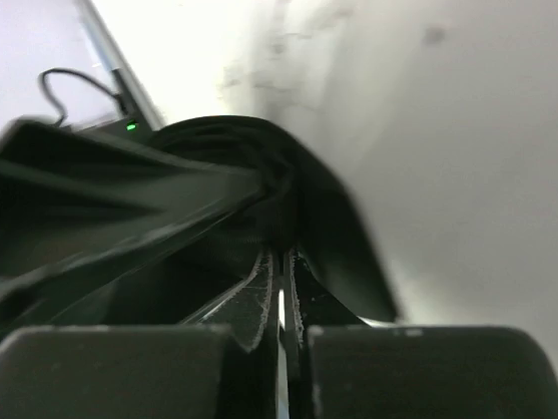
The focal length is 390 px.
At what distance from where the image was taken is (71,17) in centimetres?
61.4

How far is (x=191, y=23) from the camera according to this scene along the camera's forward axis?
0.192 meters

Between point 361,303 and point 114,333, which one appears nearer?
point 114,333

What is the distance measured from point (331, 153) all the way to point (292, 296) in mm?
52

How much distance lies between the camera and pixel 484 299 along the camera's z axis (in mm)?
93

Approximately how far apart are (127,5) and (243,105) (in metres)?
0.195

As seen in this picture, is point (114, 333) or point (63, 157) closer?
point (114, 333)

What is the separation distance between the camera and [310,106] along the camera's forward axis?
12.7 centimetres

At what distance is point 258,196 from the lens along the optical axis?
138 millimetres

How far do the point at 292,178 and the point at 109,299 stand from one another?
84mm

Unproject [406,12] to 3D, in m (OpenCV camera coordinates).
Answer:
(0.026, -0.040, 0.078)

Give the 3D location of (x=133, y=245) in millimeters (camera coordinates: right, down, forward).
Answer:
(-41, 10, 111)

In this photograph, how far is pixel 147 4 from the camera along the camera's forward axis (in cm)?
25.0

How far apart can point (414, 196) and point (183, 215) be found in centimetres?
7.0

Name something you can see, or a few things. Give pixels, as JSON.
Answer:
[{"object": "tie", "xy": [342, 230]}]

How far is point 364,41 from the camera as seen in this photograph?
9.2cm

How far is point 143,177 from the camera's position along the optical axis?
0.137m

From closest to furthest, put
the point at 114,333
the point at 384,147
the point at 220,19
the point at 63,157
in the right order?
the point at 114,333, the point at 384,147, the point at 63,157, the point at 220,19
